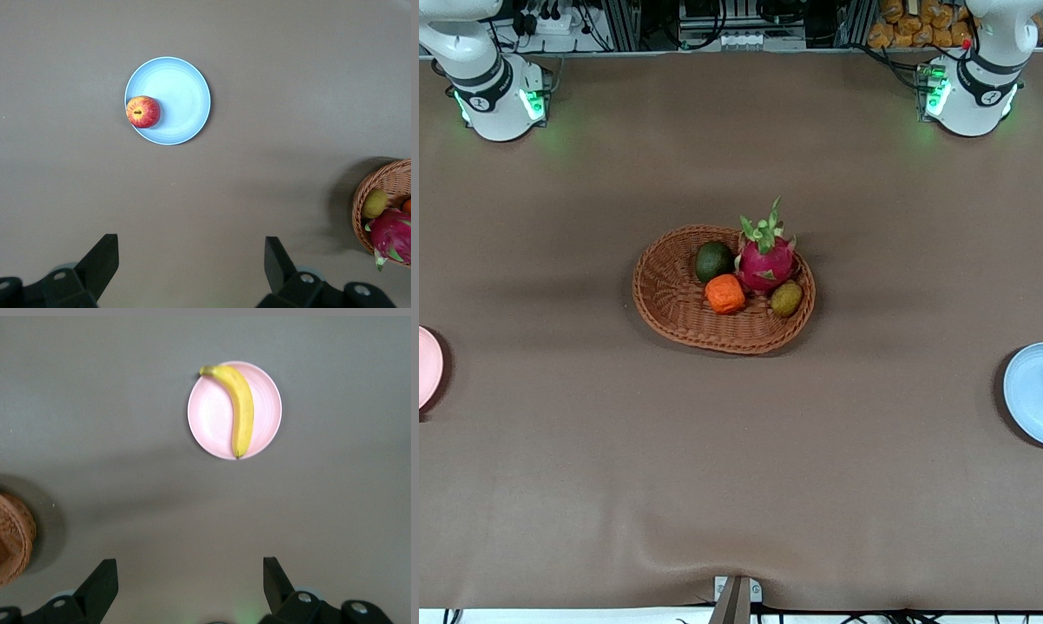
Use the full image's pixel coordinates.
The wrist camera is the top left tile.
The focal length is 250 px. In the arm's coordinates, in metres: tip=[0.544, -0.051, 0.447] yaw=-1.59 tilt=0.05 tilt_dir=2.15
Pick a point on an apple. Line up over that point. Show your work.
Apple: pixel (142, 112)
Going straight down, the gripper lands at: (211, 161)
Error right in the image: about -0.146 m
Error up in the image: about 0.115 m
Image right, in the arm's axes = (cos(yaw), sin(yaw)) = (cos(-1.59), sin(-1.59)) = (-0.019, -1.000)
Image up, in the arm's axes = (-sin(yaw), cos(yaw)) = (1.000, -0.019)
Move = error right * image right + error up * image up = -0.146 * (-0.019, -1.000) + 0.115 * (1.000, -0.019) = (0.118, 0.144) m
Target = tip + move = (0.544, -0.051) + (0.118, 0.144) = (0.662, 0.093) m
Distance to move = sqrt(0.118^2 + 0.144^2) = 0.186 m
Lined up before the move (within 0.02 m)? 0.186 >= 0.02, so no
